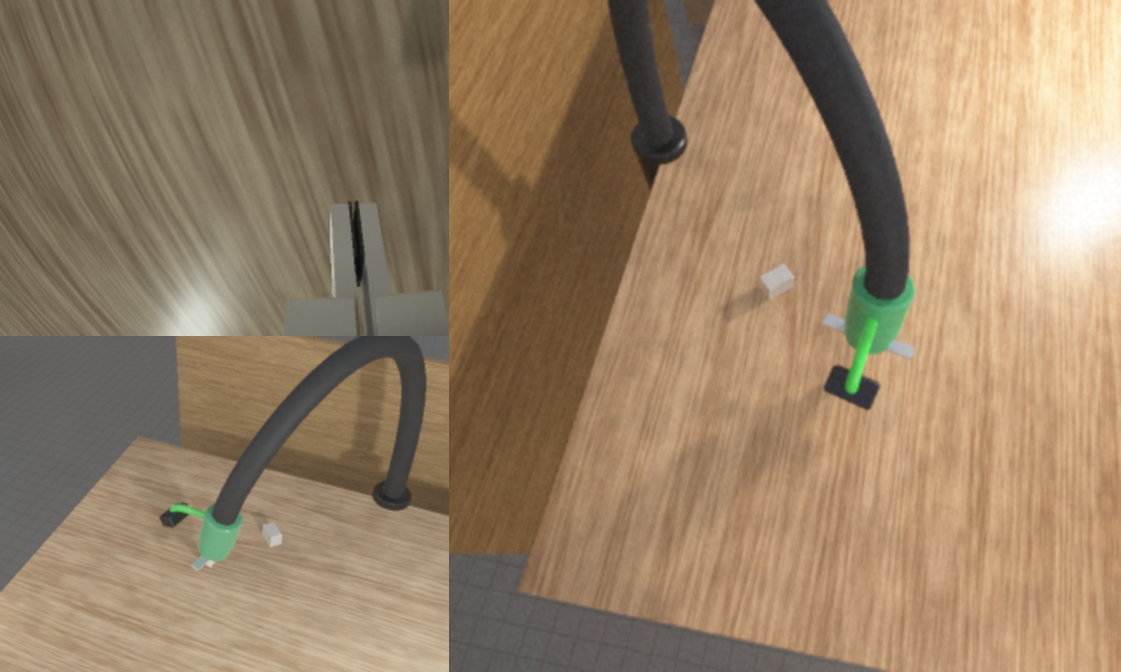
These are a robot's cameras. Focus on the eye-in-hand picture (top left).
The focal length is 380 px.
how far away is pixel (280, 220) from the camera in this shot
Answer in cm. ~14.3 cm
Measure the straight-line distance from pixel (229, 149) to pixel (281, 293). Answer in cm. ~7.5 cm
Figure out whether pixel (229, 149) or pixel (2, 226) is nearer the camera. Pixel (229, 149)
